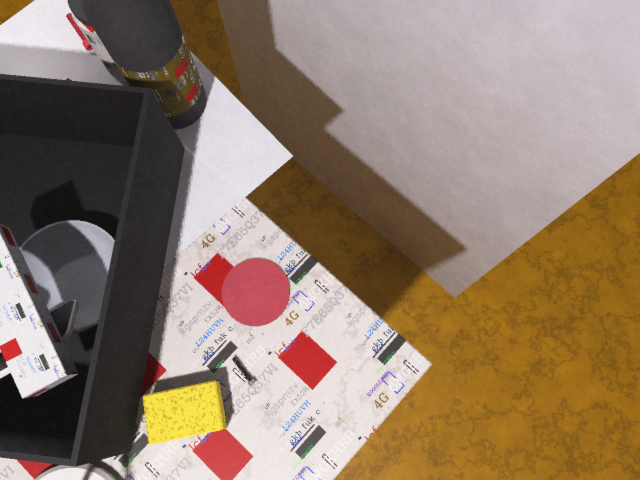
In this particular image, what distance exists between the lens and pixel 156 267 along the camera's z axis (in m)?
0.777

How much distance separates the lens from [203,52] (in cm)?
189.1

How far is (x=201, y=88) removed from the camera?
831 millimetres

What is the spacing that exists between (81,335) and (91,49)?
410mm

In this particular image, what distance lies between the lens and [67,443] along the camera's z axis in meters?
0.708

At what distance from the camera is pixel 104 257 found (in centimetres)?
80.1

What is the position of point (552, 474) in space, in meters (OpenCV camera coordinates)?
(0.596, 0.601, 1.578)

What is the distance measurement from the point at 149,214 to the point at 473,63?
450 mm

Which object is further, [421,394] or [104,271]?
[421,394]

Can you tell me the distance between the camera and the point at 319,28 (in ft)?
3.387

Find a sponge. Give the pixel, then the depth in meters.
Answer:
(184, 412), 0.728 meters

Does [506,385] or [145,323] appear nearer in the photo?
[145,323]

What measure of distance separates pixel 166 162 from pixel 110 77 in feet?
0.661

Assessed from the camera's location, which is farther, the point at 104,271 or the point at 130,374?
the point at 104,271

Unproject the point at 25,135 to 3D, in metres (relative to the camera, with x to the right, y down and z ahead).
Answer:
(-0.408, -0.145, 0.852)

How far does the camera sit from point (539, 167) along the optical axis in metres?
0.870

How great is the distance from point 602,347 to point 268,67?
3.744 feet

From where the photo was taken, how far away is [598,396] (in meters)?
1.625
